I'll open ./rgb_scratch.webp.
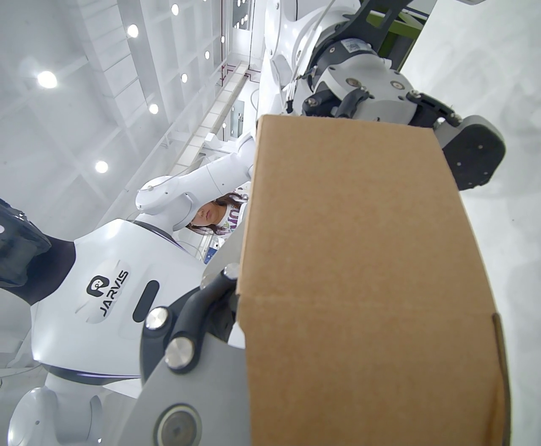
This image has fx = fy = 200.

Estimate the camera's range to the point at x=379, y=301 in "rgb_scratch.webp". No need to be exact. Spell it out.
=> six centimetres
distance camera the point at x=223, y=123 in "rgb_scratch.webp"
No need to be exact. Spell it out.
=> six hundred fourteen centimetres
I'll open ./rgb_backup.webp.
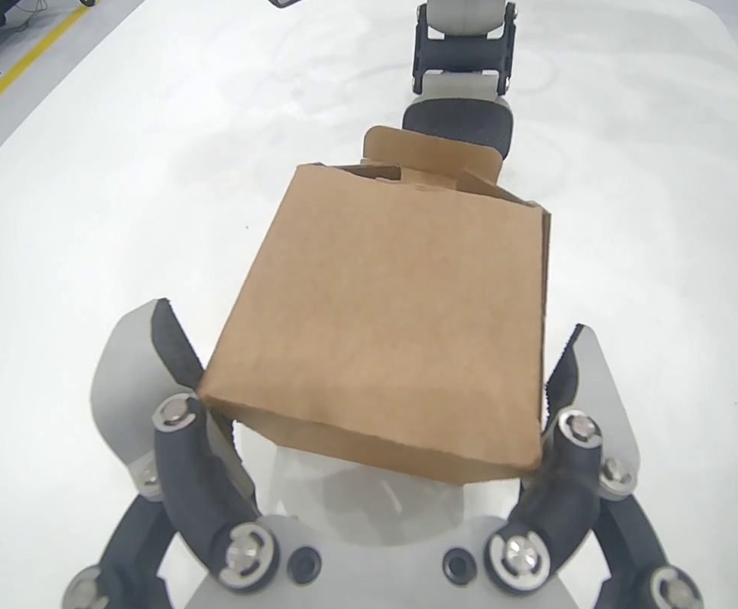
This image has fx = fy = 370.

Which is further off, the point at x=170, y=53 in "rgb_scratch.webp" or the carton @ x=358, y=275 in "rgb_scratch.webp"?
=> the point at x=170, y=53 in "rgb_scratch.webp"
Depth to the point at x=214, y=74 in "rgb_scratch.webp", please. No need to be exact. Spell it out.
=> six hundred thirty-eight centimetres
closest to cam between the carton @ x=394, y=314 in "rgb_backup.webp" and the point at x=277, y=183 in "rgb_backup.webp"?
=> the carton @ x=394, y=314 in "rgb_backup.webp"
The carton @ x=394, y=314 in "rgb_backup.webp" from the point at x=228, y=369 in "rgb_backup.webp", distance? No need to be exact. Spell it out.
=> four centimetres
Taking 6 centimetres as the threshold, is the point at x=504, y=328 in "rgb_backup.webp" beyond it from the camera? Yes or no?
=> yes
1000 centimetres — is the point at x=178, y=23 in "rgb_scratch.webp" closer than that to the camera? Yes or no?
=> yes
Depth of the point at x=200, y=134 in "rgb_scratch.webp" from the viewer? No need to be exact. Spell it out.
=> six hundred eight centimetres
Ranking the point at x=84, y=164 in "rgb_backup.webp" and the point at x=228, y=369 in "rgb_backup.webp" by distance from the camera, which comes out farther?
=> the point at x=84, y=164 in "rgb_backup.webp"
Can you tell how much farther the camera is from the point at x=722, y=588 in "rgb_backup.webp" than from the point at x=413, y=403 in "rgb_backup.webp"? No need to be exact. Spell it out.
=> four centimetres
